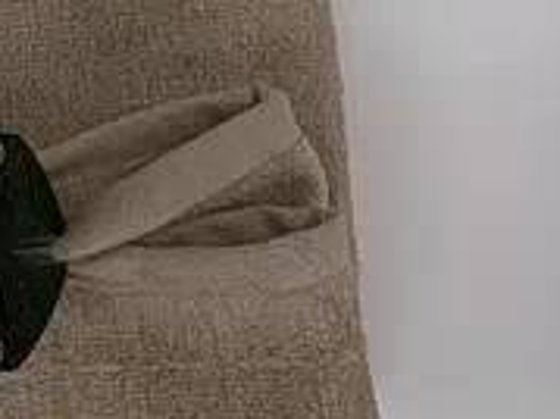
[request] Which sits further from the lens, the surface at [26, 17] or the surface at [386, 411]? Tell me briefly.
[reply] The more distant is the surface at [386, 411].
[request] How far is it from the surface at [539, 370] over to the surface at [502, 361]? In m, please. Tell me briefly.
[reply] That's roughly 0.021 m.
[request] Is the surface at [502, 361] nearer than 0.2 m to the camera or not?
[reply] no
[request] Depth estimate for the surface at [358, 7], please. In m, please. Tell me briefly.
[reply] Around 0.257 m.
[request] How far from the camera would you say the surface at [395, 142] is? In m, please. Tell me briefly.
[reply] Roughly 0.269 m from the viewpoint.
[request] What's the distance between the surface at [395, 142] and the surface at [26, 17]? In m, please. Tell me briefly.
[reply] I get 0.141 m.
